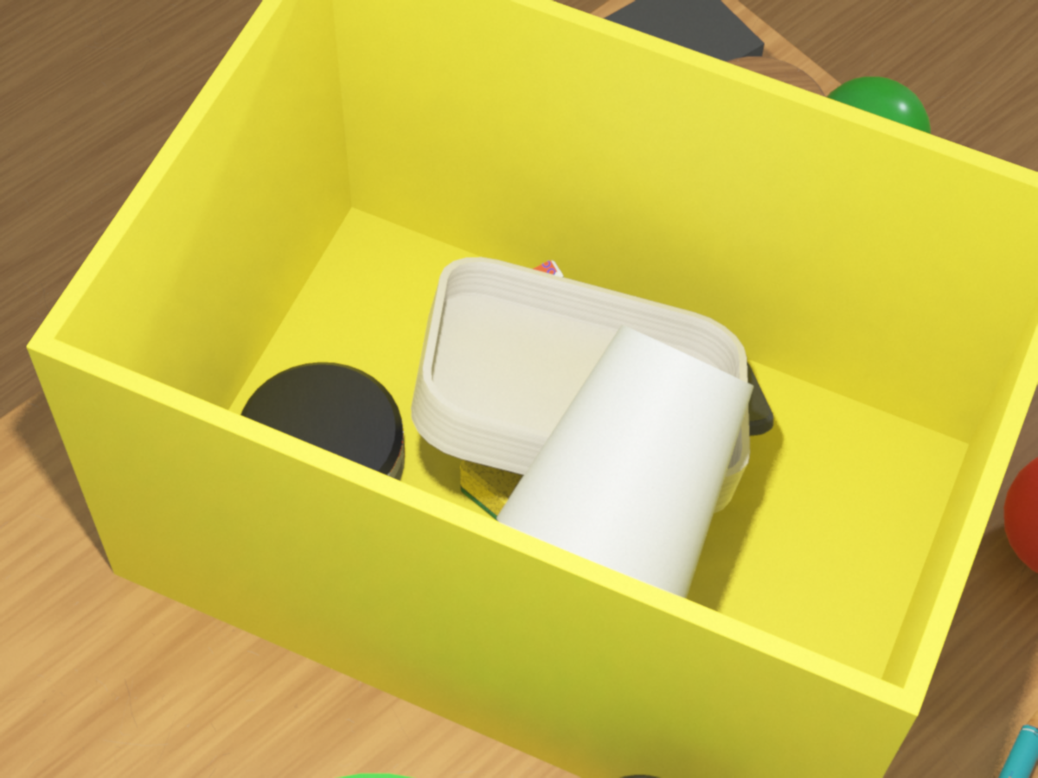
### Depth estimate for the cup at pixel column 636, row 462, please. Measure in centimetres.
79.8 cm.

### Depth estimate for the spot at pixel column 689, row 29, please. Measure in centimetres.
103.5 cm.

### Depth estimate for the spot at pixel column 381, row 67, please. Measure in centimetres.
96.0 cm.

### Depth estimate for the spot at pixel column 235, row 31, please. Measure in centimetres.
208.2 cm.

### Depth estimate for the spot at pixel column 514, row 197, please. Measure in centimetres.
100.4 cm.

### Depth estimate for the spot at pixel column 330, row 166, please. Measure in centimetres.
102.1 cm.

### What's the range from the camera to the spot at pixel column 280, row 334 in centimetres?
103.7 cm.

